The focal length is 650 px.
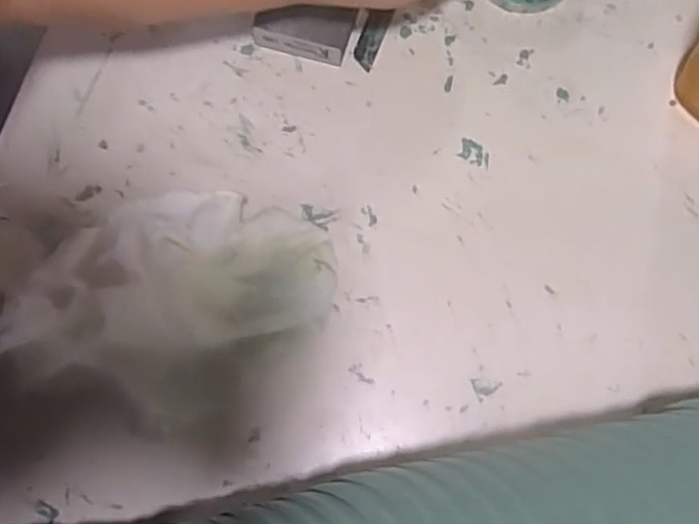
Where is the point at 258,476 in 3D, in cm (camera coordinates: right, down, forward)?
(-6.0, 14.2, 41.9)

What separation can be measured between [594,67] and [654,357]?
223 mm

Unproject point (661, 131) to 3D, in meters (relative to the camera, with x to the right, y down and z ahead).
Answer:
(0.232, -0.096, 0.499)

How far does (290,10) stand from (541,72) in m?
0.195

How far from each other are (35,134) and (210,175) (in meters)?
0.135

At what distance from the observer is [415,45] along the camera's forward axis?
0.515 metres

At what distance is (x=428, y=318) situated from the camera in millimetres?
455

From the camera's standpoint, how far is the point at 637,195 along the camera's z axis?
484 mm

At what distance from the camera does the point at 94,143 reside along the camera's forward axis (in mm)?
483

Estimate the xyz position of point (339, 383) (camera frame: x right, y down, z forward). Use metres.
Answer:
(-0.007, 0.083, 0.440)

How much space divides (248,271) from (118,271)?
8.3 centimetres

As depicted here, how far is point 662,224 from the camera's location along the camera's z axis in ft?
1.572

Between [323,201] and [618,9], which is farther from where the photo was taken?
[618,9]

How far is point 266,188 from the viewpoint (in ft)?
1.573

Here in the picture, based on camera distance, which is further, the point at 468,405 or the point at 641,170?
the point at 641,170

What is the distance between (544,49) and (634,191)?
0.130 metres

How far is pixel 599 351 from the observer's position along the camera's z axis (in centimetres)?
45.2

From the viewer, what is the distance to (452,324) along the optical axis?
17.88 inches

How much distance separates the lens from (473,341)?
0.451 meters

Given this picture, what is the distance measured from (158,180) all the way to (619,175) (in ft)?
1.112

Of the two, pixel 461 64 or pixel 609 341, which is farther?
pixel 461 64
